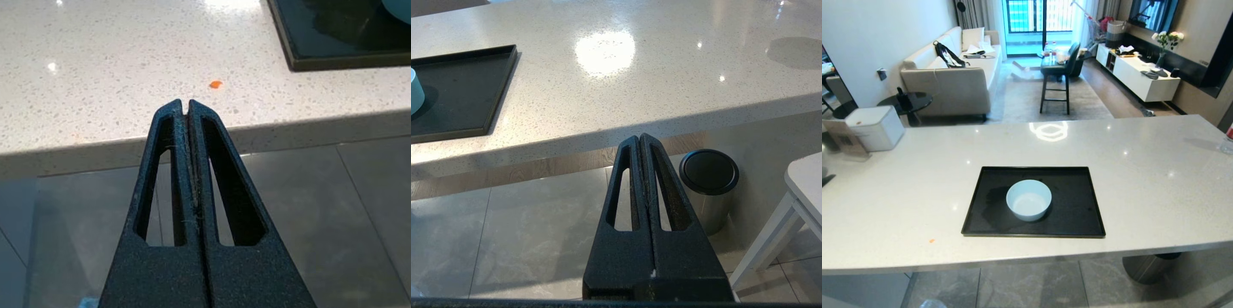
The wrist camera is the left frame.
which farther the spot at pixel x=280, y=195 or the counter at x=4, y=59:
The spot at pixel x=280, y=195.
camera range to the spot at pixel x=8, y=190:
98 centimeters.
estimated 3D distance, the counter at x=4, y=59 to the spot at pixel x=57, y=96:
9 centimeters.
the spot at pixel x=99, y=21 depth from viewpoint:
49 centimeters.
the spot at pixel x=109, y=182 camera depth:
135 centimeters.
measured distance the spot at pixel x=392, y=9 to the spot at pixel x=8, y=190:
87 centimeters.
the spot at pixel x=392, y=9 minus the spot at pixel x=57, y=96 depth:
8 centimeters.
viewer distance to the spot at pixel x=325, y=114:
41 centimeters.
